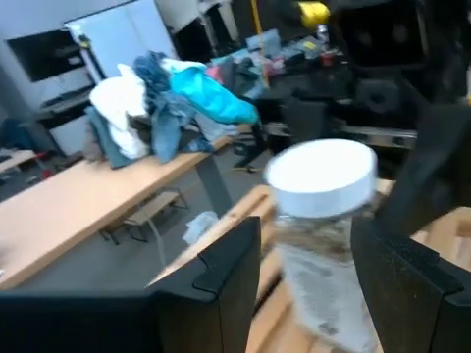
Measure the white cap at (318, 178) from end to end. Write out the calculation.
True span ≈ 4.7 cm
Endpoints: (266, 178), (376, 178)
Span in pixels = 376 - 266 = 110 px
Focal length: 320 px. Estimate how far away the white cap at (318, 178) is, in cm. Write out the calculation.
Depth = focal length * true span / span in pixels = 320 * 4.7 / 110 = 13.7 cm
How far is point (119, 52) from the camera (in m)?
3.381
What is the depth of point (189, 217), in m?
2.460
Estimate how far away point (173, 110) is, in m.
1.136
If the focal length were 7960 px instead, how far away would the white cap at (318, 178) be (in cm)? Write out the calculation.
Depth = focal length * true span / span in pixels = 7960 * 4.7 / 110 = 340.1 cm
